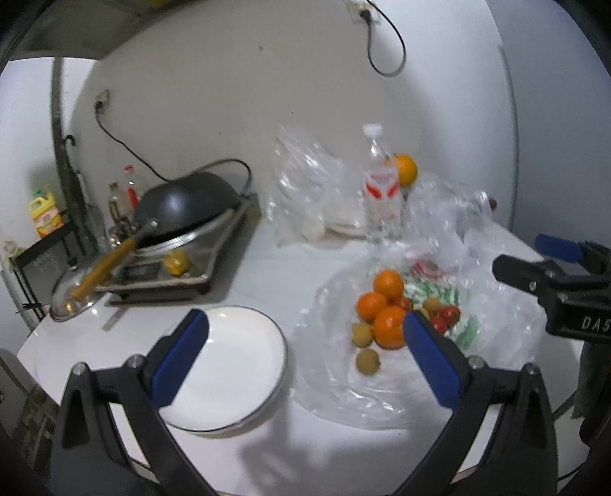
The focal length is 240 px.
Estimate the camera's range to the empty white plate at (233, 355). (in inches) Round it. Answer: About 10 in.
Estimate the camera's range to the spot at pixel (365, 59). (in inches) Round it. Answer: About 20 in.
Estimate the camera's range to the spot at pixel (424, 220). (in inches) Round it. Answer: About 12 in.
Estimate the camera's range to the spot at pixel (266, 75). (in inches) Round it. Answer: About 21 in.
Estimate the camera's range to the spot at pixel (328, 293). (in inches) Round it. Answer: About 10 in.
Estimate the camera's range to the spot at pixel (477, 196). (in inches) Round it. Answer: About 11 in.
